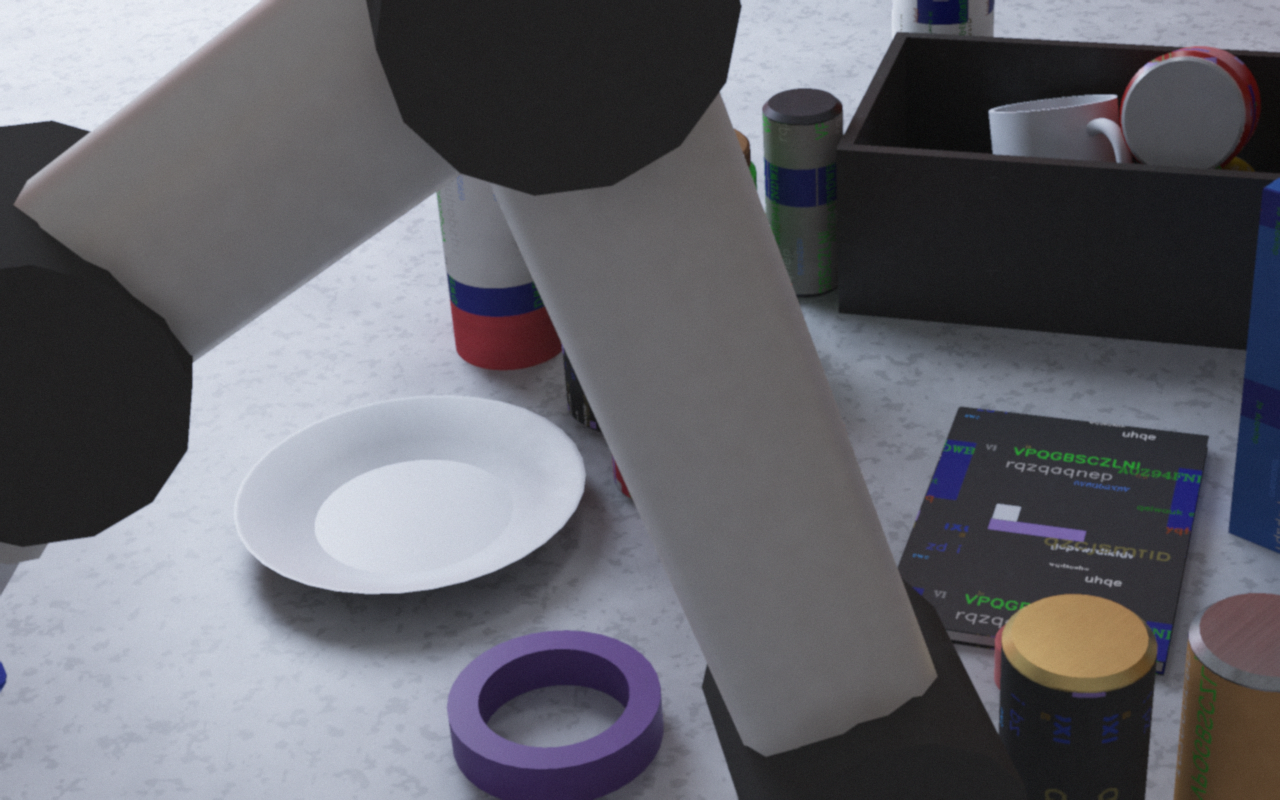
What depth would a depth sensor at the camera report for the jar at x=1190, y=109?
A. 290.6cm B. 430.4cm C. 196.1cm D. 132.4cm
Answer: D. 132.4cm
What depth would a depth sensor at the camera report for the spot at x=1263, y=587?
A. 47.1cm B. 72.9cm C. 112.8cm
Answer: C. 112.8cm
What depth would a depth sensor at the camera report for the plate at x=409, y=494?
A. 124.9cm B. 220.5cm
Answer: A. 124.9cm
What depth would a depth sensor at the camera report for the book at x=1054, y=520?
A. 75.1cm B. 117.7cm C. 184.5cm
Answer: B. 117.7cm
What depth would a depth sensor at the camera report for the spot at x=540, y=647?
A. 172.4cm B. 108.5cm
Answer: B. 108.5cm
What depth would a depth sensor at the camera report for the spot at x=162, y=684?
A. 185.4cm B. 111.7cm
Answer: B. 111.7cm
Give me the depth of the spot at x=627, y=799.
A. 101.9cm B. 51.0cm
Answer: A. 101.9cm
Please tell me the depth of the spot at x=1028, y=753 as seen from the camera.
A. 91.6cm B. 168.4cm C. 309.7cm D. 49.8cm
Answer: A. 91.6cm
